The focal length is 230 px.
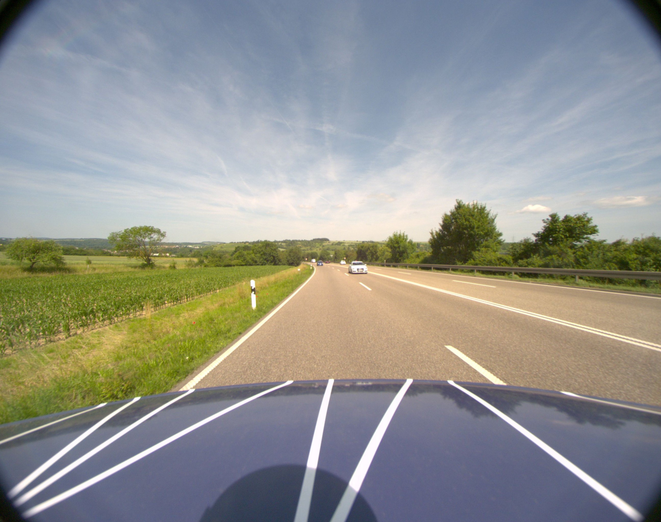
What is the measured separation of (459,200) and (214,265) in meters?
66.1

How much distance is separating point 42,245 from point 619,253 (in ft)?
218

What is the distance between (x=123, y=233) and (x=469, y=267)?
238 ft

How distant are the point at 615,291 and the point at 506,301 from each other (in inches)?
216

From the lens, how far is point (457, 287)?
1314 centimetres

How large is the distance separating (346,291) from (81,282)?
2853cm

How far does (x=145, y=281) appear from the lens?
76.8 feet

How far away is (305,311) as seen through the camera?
7790mm

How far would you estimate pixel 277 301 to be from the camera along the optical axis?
9.39 meters

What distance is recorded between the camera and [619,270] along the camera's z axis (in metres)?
12.1

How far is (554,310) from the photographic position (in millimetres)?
7179

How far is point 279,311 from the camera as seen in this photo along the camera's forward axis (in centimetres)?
793

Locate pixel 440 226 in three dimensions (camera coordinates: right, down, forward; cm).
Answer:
(1321, -455, 2830)

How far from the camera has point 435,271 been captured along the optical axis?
26.9 m

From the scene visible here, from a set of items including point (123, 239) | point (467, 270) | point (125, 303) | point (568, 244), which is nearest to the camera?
point (125, 303)

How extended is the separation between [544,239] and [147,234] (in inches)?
2859

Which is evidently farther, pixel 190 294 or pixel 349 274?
pixel 349 274

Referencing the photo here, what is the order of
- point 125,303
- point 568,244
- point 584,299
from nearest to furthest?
1. point 584,299
2. point 125,303
3. point 568,244

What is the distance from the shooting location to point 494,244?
24.5 meters

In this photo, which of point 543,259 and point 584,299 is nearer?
point 584,299

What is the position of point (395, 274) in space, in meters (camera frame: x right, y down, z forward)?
(6.62, 1.17, 24.25)

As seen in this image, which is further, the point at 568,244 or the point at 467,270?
the point at 467,270

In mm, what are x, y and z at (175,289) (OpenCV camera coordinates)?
(-12195, 2026, 18096)
